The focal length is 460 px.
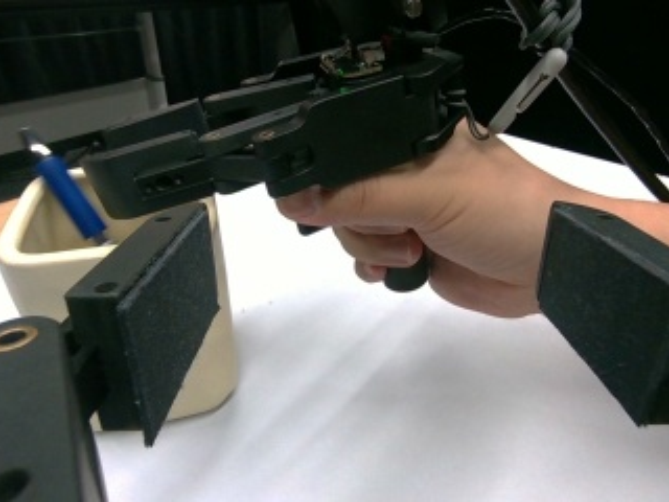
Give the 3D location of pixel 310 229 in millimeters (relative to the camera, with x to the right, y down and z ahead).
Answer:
(-10, -10, 200)

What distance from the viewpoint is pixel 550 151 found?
56.7 cm

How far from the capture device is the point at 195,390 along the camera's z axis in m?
0.225

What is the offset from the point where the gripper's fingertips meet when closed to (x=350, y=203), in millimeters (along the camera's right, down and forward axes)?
(-2, -13, 65)

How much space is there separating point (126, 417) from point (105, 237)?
0.549ft

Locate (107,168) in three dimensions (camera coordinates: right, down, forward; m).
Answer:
(-0.078, -0.029, 0.158)

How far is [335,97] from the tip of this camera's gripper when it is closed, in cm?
6.1

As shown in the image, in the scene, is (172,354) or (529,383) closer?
(172,354)

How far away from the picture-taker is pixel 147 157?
16.0 cm

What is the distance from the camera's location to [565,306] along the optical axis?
0.102 m

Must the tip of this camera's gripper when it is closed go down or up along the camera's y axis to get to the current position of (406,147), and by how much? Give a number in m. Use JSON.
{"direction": "up", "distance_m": 0.032}

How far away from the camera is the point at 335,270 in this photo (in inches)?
13.54

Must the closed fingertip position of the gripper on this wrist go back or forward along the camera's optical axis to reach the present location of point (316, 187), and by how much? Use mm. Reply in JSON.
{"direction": "forward", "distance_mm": 63}

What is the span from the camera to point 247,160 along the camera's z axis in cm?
15.5

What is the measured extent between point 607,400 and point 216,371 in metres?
0.213

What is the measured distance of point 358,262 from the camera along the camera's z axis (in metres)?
0.234

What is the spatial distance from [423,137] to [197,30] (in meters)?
2.485

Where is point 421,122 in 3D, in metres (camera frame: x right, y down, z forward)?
(0.030, -0.045, 0.158)

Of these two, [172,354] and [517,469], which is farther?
[517,469]

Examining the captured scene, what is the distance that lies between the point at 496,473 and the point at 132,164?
20.7 centimetres

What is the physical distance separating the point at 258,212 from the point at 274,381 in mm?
196

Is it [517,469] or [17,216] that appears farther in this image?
[517,469]

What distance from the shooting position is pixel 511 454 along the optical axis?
220 millimetres

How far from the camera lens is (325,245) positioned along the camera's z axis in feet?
1.223

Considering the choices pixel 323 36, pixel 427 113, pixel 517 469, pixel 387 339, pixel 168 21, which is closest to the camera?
pixel 427 113

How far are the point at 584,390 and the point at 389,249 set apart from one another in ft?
0.486

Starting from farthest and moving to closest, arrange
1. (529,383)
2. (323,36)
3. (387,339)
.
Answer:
(323,36)
(387,339)
(529,383)
